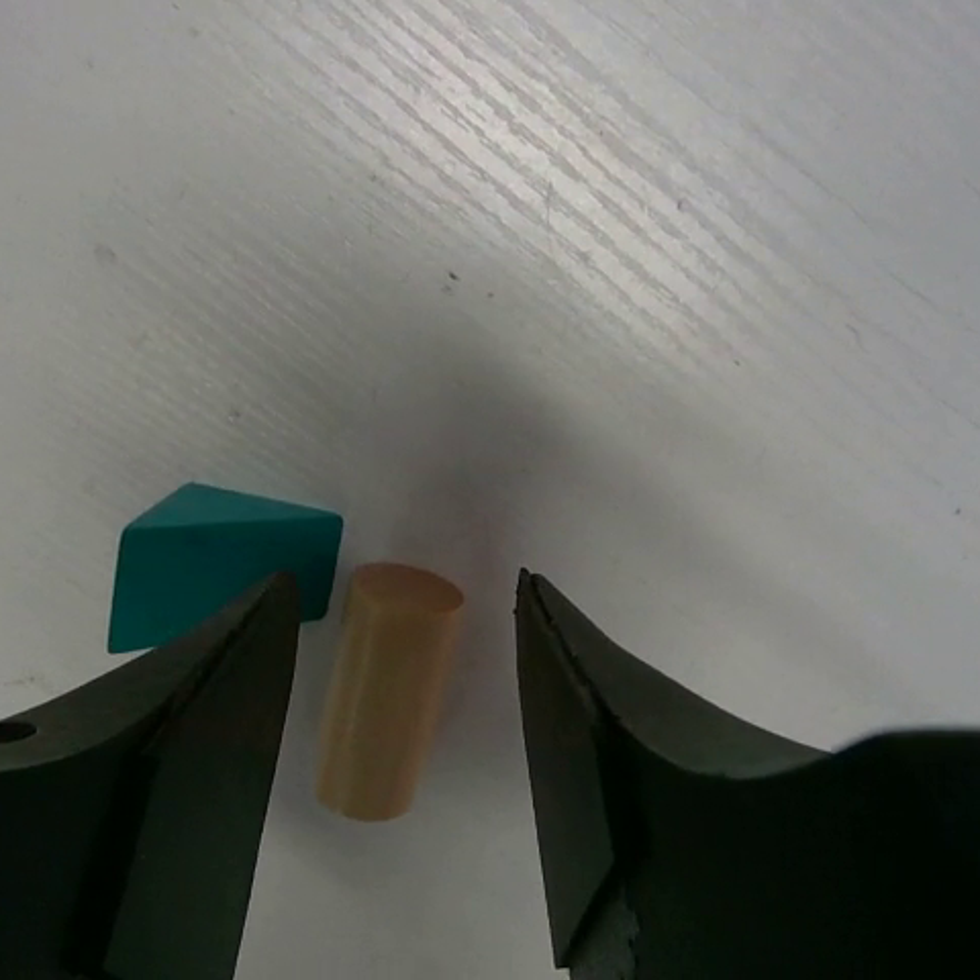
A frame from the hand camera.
In the camera image, which one lacks the other on its left side: the teal block seen at column 209, row 542 or the tan cylinder seen at column 405, row 611?
Options: the teal block | the tan cylinder
-> the teal block
In standard pixel coordinates, does the teal block seen at column 209, row 542 have a larger x-coordinate than the tan cylinder seen at column 405, row 611?
Options: yes | no
-> no
